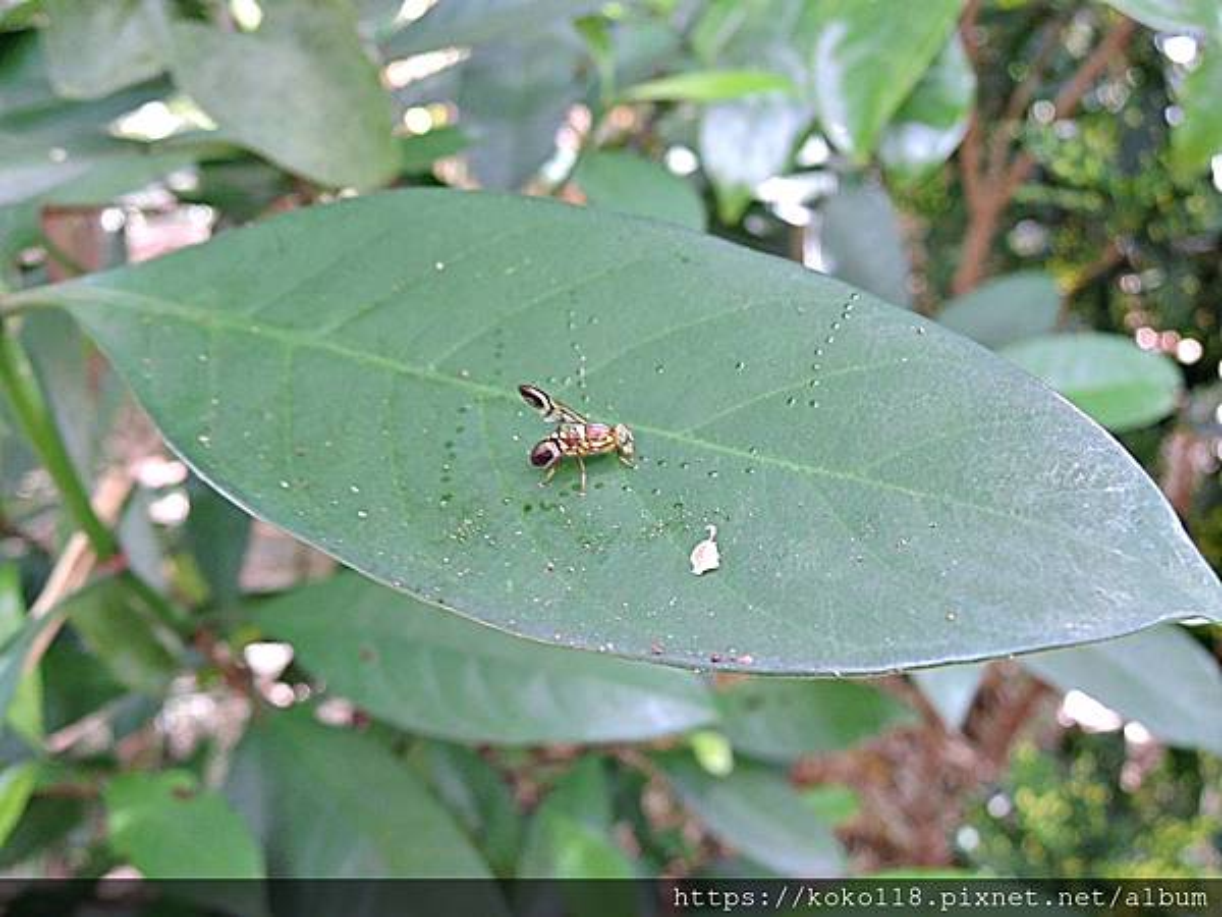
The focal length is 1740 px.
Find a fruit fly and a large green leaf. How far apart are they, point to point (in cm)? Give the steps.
Fruit fly: pixel (573, 437), depth ≈ 13.4 cm
Large green leaf: pixel (475, 673), depth ≈ 19.8 cm
Offset across the image ≈ 2.9 cm
Depth offset = 19.8 - 13.4 = 6.4 cm
Total distance = √(offset across the image² + depth offset²) = √(2.9² + 6.4²) = 7.0 cm
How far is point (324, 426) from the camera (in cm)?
14.1
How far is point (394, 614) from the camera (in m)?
0.201
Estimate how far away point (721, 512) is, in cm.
12.8
